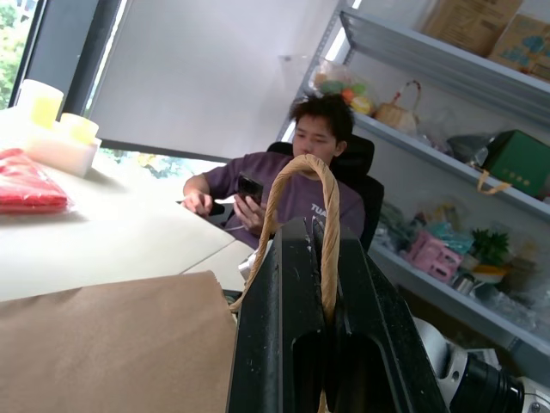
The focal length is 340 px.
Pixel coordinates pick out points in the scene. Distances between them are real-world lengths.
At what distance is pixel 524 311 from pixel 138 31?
5.707ft

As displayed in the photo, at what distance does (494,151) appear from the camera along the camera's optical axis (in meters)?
1.319

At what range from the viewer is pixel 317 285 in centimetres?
6.4

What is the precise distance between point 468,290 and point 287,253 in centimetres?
162.8

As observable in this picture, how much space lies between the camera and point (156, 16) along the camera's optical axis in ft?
3.141

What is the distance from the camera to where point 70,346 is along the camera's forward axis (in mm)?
230

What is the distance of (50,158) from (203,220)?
0.972 feet

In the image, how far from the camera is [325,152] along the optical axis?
1.048 metres

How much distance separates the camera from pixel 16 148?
54.5 centimetres

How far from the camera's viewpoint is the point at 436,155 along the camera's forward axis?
135.8 cm

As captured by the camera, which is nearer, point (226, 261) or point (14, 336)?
point (14, 336)

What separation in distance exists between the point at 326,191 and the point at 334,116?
990mm

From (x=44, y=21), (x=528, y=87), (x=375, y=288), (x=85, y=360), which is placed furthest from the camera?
(x=528, y=87)

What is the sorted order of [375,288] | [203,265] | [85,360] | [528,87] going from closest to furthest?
[375,288], [85,360], [203,265], [528,87]

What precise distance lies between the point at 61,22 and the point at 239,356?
43.20 inches

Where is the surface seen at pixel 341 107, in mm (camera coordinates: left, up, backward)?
(-201, 303, -1030)

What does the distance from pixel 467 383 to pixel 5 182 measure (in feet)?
1.796

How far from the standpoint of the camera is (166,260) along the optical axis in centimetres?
50.3

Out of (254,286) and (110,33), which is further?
(110,33)

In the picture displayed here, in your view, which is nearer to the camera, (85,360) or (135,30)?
(85,360)

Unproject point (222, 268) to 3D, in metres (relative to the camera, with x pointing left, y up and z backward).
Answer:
(0.089, -0.102, -0.566)

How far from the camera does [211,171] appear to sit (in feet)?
4.034

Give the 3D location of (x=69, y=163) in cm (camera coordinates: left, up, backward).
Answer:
(36.8, 7.7, -60.1)
